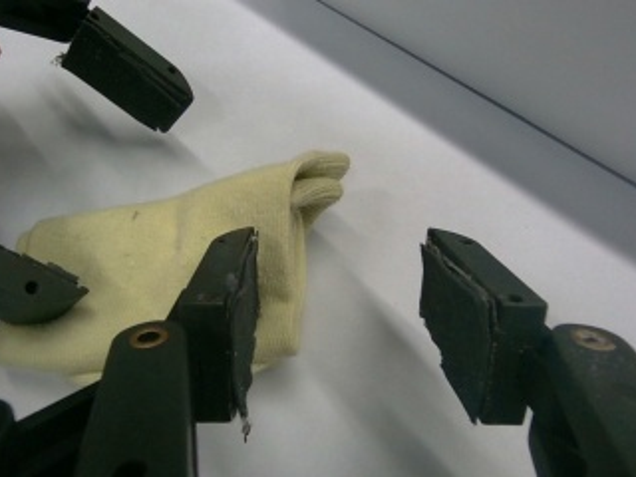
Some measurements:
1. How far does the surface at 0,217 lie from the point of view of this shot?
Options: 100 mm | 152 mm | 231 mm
152 mm
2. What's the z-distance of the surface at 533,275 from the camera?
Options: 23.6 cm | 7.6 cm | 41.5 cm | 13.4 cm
13.4 cm
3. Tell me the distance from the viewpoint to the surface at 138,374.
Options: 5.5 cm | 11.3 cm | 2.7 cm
5.5 cm
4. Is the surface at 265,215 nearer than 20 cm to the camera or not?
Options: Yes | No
Yes
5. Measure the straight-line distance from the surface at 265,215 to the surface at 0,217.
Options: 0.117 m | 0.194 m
0.117 m
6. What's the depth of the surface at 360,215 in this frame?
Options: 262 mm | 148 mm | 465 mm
148 mm
